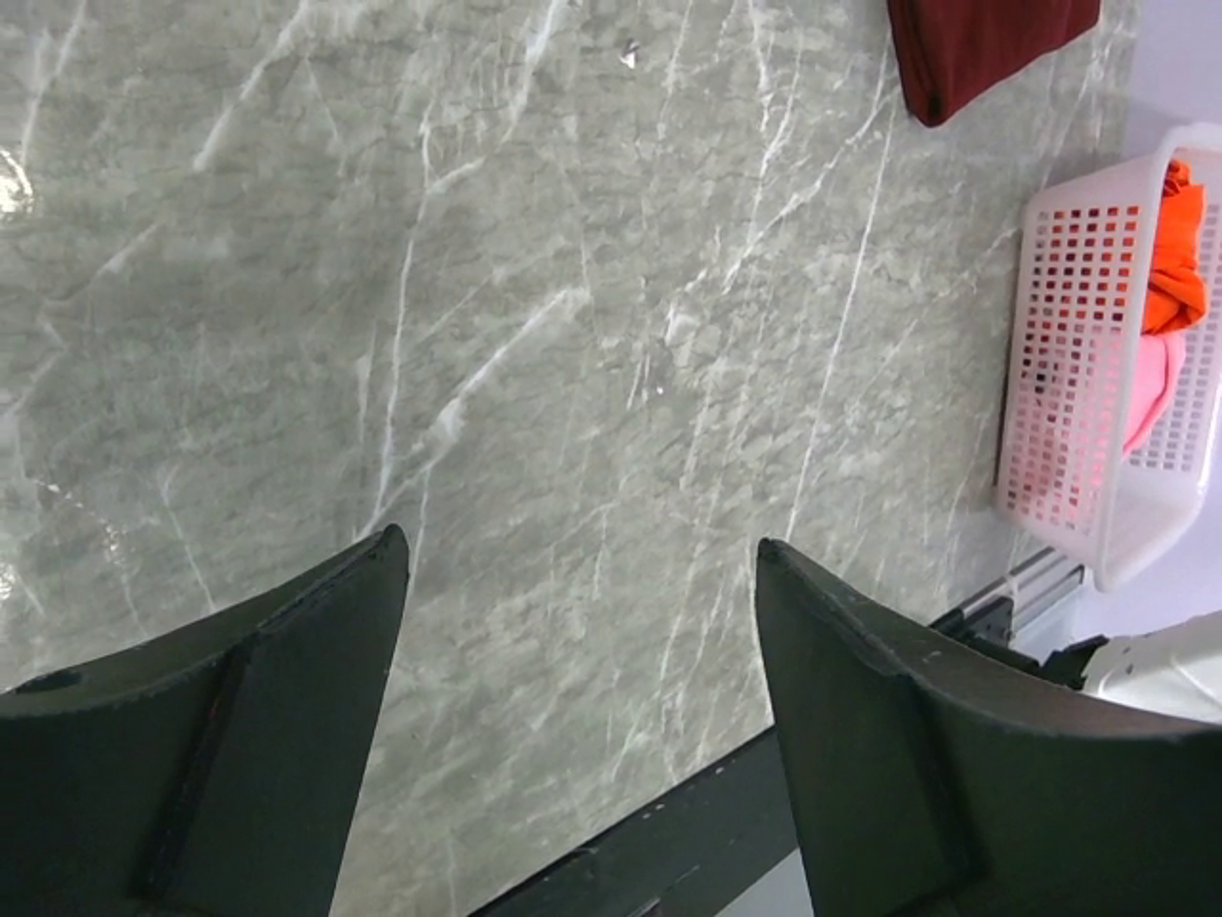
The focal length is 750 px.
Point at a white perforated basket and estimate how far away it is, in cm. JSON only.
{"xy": [1100, 228], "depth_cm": 53.7}
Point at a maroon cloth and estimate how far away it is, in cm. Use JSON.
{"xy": [957, 46], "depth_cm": 46.5}
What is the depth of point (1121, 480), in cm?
74.1
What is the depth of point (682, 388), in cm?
40.6
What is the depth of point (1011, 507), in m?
0.64
